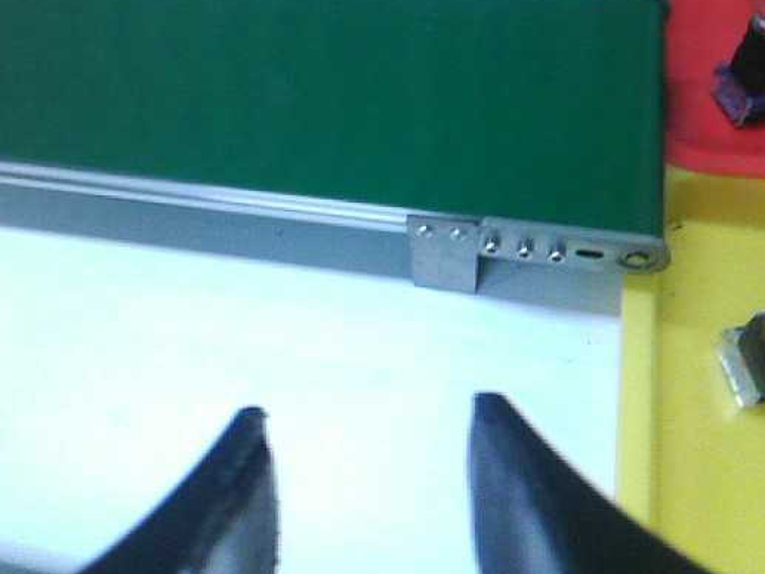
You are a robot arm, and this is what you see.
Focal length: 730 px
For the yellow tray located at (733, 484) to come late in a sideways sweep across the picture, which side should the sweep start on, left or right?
left
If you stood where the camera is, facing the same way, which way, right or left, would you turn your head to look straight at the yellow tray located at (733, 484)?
right
